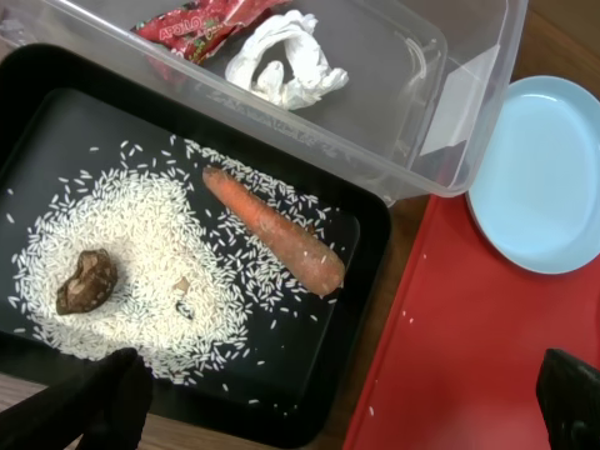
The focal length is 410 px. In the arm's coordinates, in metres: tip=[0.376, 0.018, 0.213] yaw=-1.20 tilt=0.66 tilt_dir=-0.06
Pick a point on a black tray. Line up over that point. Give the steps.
Black tray: at (59, 106)
Spot straight below the gripper: (249, 309)
Gap right in the picture ≈ -0.136 m
Gap up in the picture ≈ 0.140 m
Picture right, in the arm's axes = (cos(yaw), sin(yaw)) = (cos(-1.20), sin(-1.20)) = (0.362, -0.932)
Picture up, in the arm's axes = (-sin(yaw), cos(yaw)) = (0.932, 0.362)
Move = gap right × picture right + gap up × picture up = -0.136 × (0.362, -0.932) + 0.140 × (0.932, 0.362) = (0.081, 0.177) m
Goal = tip + move = (0.376, 0.018) + (0.081, 0.177) = (0.457, 0.195) m
Distance to move = √(0.081² + 0.177²) = 0.195 m
Lined up to begin with (within 0.02 m)? 0.195 ≥ 0.02, so no
